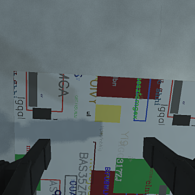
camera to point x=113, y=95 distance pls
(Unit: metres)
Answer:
Approximately 0.191 m.
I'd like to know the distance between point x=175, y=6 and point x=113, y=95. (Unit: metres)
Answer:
Approximately 0.128 m.
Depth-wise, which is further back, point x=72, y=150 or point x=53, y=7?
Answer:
Point x=72, y=150.
